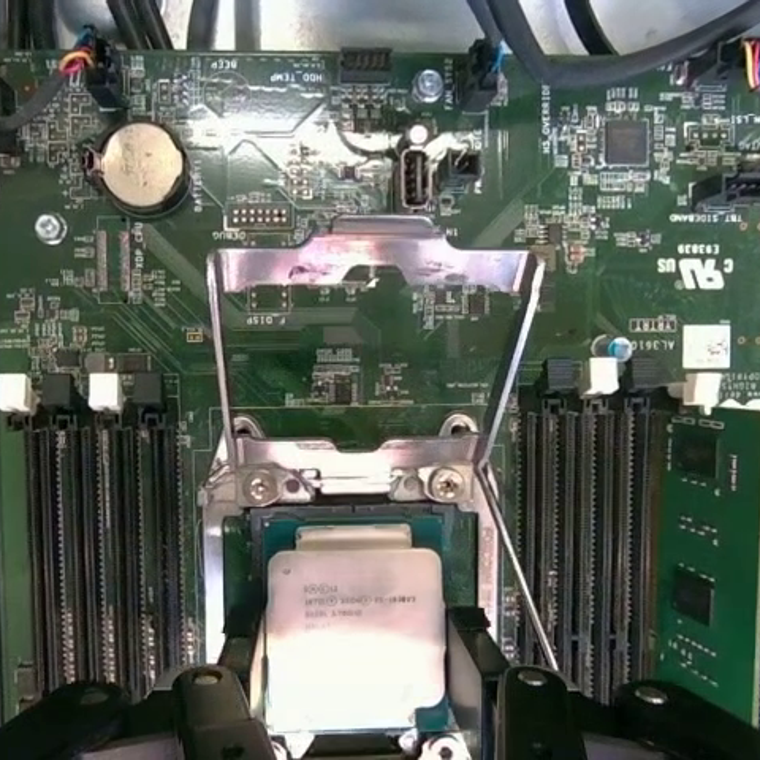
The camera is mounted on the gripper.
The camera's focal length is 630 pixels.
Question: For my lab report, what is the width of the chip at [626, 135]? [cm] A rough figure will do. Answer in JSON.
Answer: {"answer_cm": 1}

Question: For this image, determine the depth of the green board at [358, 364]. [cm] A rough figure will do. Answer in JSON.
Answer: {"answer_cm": 16}

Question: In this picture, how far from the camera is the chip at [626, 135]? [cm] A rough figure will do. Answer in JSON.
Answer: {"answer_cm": 16}

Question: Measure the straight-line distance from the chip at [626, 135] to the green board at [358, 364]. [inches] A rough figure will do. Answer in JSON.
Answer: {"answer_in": 4}

